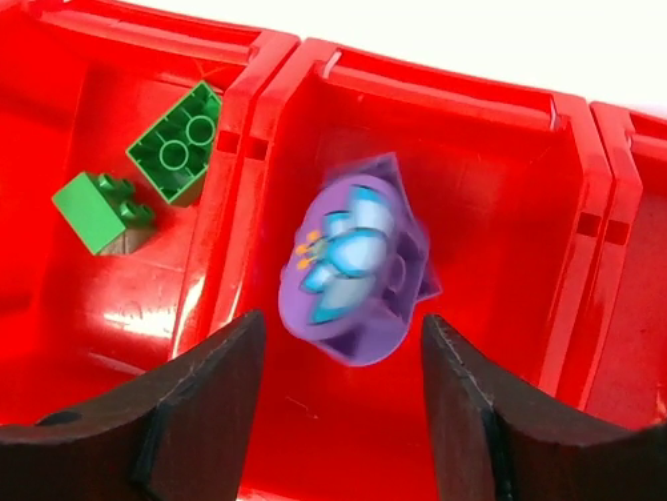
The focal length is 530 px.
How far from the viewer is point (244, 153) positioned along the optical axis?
0.175 metres

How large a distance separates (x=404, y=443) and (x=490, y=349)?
0.059 meters

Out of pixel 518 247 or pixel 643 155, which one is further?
pixel 518 247

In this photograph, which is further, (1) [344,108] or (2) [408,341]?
(2) [408,341]

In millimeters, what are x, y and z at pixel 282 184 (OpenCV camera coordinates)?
(-18, -24, 191)

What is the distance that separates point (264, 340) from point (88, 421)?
3.29 inches

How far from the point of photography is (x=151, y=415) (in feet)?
0.259

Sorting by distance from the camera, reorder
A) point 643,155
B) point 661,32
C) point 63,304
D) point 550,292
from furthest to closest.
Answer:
point 63,304 → point 661,32 → point 643,155 → point 550,292

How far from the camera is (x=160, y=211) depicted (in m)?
0.255

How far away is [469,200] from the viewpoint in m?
0.242

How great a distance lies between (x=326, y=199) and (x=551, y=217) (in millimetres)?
84

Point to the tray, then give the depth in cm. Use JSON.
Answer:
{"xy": [256, 91], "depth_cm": 17.7}

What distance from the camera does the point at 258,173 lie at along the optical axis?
17.4 centimetres

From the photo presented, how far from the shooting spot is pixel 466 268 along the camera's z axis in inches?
9.58

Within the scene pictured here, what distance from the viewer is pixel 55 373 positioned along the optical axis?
0.797 feet

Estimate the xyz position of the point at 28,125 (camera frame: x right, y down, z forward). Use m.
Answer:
(-0.130, -0.053, 0.229)

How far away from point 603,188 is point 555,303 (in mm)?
40

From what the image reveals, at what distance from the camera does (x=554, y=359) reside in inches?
6.57
